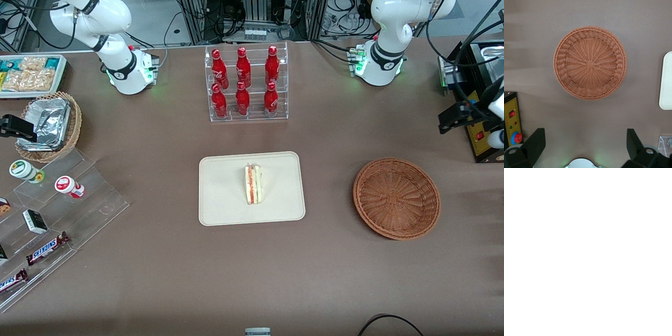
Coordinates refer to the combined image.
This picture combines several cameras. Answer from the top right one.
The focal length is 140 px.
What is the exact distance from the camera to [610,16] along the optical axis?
0.56m

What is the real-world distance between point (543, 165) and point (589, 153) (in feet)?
0.86

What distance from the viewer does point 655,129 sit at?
2.173ft

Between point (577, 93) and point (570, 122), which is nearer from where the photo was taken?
point (577, 93)

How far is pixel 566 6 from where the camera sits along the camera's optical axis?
1.842ft

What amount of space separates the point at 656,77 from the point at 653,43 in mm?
149

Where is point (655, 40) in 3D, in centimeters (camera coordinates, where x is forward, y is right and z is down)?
(56.2, 28.3, -18.3)

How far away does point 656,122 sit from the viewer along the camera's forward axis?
2.142ft

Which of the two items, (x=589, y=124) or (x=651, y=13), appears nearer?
(x=651, y=13)

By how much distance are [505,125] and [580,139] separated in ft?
1.14

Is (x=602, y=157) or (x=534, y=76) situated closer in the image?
(x=534, y=76)

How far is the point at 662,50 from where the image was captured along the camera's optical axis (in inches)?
22.40

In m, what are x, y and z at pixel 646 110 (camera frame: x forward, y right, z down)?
(0.642, 0.277, 0.128)

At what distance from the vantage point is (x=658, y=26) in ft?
1.80

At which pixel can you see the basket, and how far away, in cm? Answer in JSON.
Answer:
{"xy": [589, 62], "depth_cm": 59.2}

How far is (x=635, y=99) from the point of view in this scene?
63.2cm

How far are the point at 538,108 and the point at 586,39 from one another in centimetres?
39.4

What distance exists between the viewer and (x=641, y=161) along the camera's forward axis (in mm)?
88
